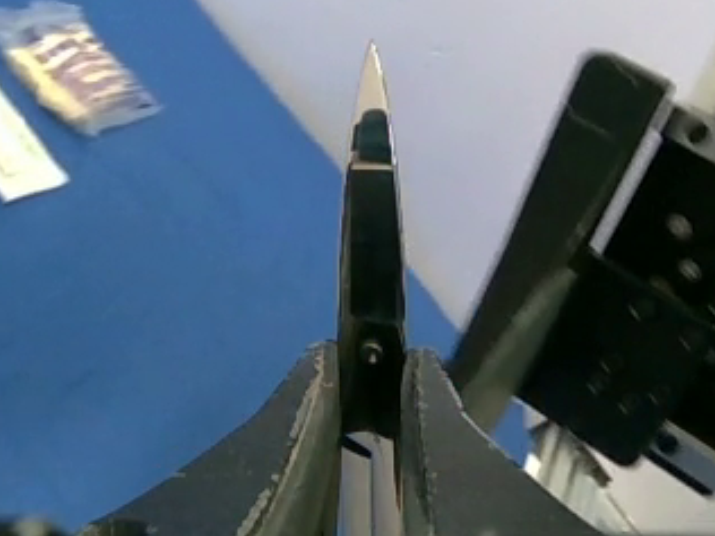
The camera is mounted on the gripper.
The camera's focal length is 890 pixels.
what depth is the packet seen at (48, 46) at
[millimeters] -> The camera is 630 mm from the packet seen at (48, 46).
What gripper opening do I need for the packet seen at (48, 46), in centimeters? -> 10.2 cm
